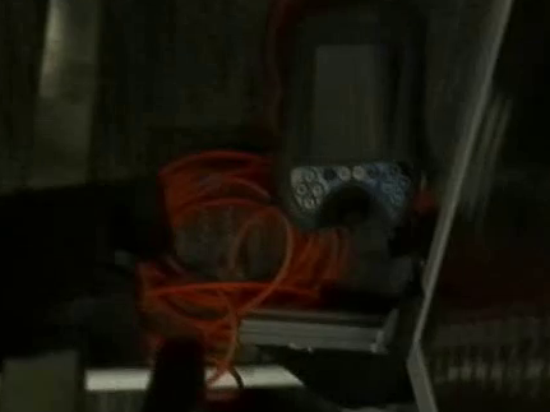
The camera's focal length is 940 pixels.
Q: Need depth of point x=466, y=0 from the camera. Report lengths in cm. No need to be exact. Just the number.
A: 103
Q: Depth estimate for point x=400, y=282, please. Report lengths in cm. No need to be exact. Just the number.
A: 127
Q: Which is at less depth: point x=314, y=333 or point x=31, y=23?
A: point x=31, y=23
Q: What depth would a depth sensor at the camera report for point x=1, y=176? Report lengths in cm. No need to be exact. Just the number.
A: 114
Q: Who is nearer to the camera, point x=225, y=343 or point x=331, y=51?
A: point x=331, y=51
